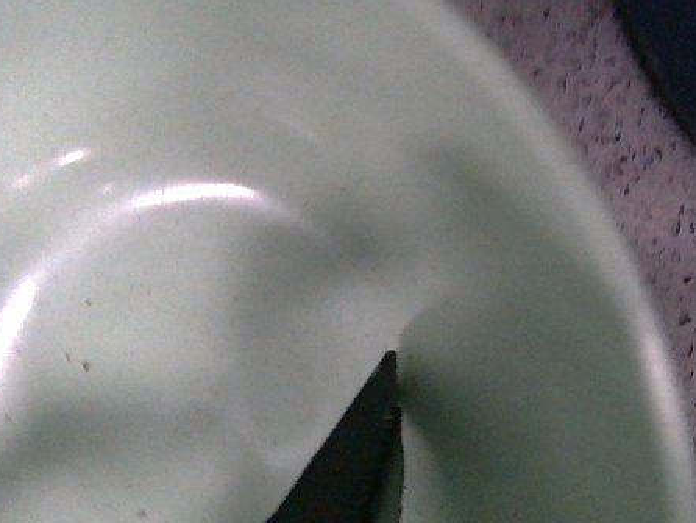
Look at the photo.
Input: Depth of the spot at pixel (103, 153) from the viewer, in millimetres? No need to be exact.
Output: Approx. 104 millimeters
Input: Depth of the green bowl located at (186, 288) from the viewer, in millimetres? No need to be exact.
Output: Approx. 113 millimeters
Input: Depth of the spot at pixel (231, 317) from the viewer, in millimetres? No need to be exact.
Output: Approx. 113 millimeters
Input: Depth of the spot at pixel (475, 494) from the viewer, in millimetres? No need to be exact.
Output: Approx. 93 millimeters
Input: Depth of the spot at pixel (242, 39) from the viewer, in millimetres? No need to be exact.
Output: Approx. 87 millimeters
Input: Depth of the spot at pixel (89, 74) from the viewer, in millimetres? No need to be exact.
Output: Approx. 94 millimeters
